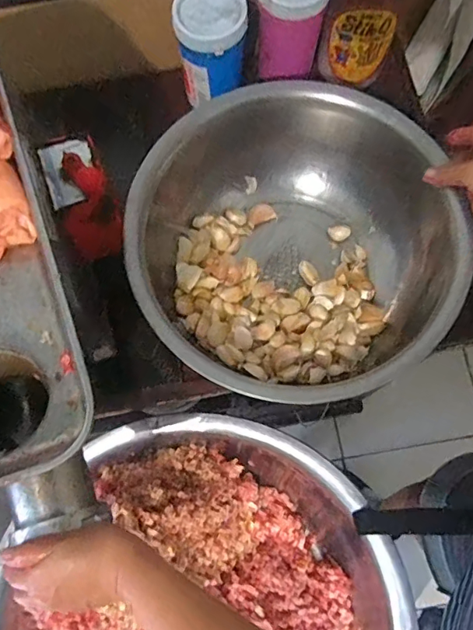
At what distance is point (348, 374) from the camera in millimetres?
570

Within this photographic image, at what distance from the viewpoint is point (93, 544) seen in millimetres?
367

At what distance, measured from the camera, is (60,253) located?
0.492 metres

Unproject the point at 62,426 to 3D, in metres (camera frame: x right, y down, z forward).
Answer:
(-0.134, 0.088, 0.362)

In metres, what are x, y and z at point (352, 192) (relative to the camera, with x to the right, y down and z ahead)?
(0.152, -0.156, 0.665)

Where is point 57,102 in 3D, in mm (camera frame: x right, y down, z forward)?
(-273, -315, 775)

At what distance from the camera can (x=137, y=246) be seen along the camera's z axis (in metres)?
0.541

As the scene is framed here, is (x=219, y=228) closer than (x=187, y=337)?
No

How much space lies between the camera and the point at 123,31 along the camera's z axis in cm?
70.7

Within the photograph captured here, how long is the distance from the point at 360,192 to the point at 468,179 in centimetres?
16.1

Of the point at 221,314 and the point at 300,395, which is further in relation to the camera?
the point at 221,314

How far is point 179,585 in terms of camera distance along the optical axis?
348 mm

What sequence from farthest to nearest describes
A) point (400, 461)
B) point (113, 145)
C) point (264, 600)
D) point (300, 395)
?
point (400, 461)
point (113, 145)
point (264, 600)
point (300, 395)

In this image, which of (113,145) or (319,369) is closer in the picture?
(319,369)

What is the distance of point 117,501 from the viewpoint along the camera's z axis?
61.7 centimetres

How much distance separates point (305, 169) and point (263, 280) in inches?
6.03

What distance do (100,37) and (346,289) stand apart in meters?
0.478

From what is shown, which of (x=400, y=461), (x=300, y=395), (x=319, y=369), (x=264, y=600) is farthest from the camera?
(x=400, y=461)

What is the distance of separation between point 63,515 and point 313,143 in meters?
0.517

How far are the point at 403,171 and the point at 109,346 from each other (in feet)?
1.387

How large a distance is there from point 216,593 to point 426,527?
345mm

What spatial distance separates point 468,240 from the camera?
1.811 feet

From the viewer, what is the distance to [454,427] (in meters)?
1.306
